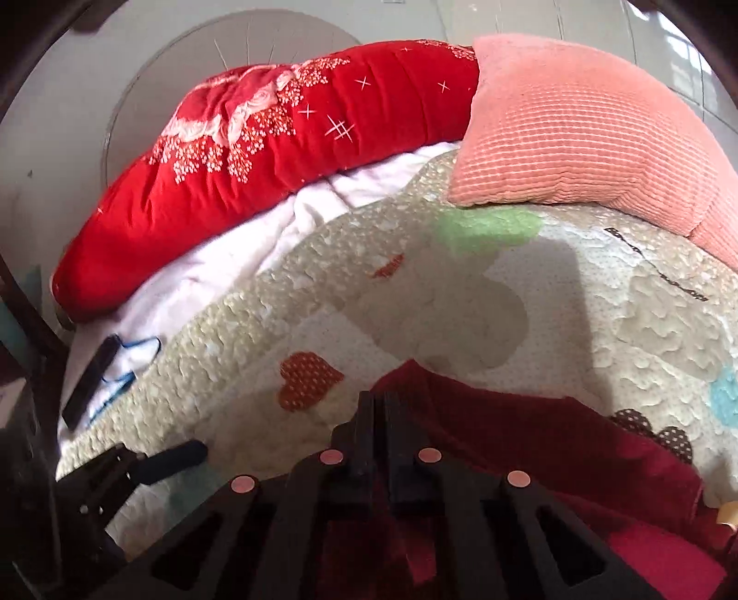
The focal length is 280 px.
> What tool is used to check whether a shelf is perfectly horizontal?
A spirit level
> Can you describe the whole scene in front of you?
I'm looking down at a bed covered with a pale quilt that has colourful patches. A bright red pillow and a pink pillow lie at the far side, and a dark red cloth is close to my gripper. A dark, slim object with a blue cord lies off to the left.
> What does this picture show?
It shows a gripper over a bed with a patterned quilt, two pillows and a dark red piece of fabric.
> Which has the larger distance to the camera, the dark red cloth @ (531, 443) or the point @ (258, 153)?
The point @ (258, 153).
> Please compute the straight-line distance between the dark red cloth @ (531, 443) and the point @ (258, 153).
36.9 centimeters.
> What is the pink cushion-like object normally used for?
It is a pillow, normally used to rest your head on while lying down.
